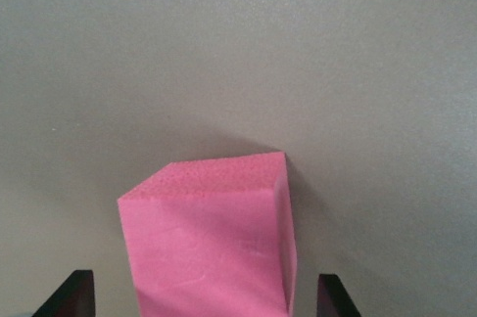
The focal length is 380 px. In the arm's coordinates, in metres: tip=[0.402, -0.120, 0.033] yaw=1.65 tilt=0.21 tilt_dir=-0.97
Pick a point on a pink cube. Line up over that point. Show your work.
Pink cube: at (209, 233)
Going straight down, the gripper lands at: (206, 293)
Offset right in the image ≈ 0.006 m
Offset up in the image ≈ 0.037 m
Image right, in the arm's axes = (cos(yaw), sin(yaw)) = (cos(1.65), sin(1.65)) = (-0.079, 0.997)
Image up, in the arm's axes = (-sin(yaw), cos(yaw)) = (-0.997, -0.079)
Move = offset right · image right + offset up · image up = 0.006 · (-0.079, 0.997) + 0.037 · (-0.997, -0.079) = (-0.037, 0.003) m
Goal = tip + move = (0.402, -0.120) + (-0.037, 0.003) = (0.365, -0.117) m
Distance to move = √((-0.037)² + 0.003²) = 0.037 m
Lined up already (within 0.02 m)? 0.037 ≥ 0.02, so no
